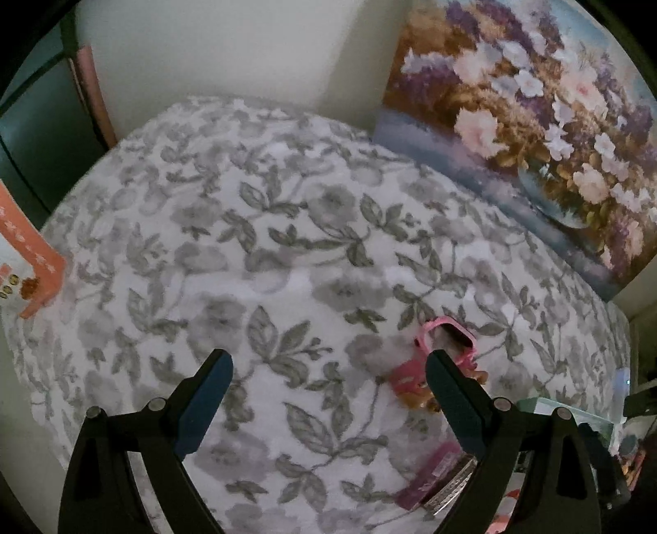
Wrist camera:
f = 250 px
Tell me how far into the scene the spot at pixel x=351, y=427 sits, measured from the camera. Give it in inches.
Looks like 7.5 in.
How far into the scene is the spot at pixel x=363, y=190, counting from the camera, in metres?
I'd estimate 0.309 m.
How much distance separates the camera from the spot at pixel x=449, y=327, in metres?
0.230 m, roughly.
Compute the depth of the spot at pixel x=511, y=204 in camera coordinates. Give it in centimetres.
It's about 31.2 cm away.
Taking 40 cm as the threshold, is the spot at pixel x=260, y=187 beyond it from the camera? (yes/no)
no
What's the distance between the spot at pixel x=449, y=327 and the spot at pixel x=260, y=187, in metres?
They're about 0.275 m apart.
